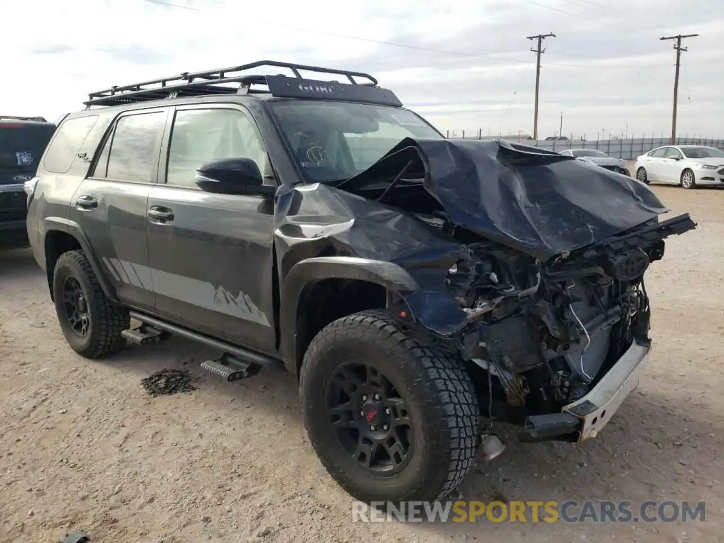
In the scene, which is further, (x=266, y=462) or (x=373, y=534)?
(x=266, y=462)

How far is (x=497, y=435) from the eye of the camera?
115 inches

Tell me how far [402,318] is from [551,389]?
87 cm

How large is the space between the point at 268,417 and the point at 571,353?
77.5 inches

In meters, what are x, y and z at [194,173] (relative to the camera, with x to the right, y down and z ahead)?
(-1.07, -0.63, 3.98)

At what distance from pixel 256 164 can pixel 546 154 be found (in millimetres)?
1629

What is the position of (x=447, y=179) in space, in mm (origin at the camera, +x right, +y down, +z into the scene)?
(404, -433, 2932)

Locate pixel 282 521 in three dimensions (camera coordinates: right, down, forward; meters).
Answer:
(-0.38, 1.19, 2.96)

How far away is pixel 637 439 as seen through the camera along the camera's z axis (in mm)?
3617

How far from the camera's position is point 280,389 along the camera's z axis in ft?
14.7

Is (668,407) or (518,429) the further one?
(668,407)

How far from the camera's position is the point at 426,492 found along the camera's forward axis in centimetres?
278

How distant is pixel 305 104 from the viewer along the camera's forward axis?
389cm

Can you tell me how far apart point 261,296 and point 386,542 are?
4.73 feet

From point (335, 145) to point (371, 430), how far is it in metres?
1.72

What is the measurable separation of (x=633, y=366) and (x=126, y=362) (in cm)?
384

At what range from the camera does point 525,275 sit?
292 cm

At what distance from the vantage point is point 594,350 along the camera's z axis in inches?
139

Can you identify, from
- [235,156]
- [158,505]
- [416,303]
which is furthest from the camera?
[235,156]

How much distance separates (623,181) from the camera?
12.3 feet

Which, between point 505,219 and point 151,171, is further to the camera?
point 151,171

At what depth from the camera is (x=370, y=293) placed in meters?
3.29

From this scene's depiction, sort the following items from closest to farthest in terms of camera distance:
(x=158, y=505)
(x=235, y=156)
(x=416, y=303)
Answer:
(x=416, y=303), (x=158, y=505), (x=235, y=156)
